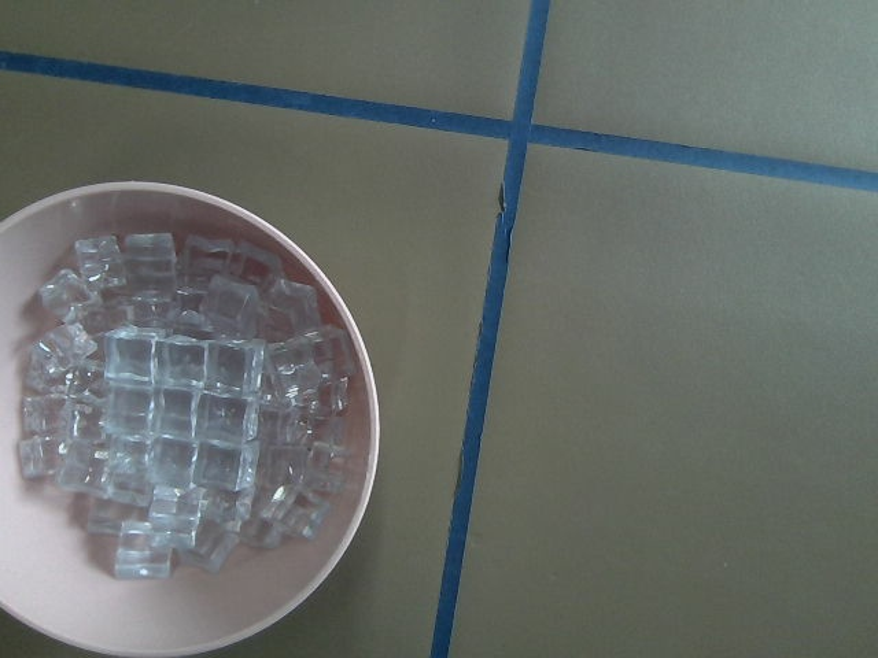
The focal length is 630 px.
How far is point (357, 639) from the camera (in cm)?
36.7
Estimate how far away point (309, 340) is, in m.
0.30
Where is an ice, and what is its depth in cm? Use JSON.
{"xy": [144, 551], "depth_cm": 31.3}
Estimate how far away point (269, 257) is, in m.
0.31
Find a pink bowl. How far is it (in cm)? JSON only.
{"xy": [59, 588], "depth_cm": 29.4}
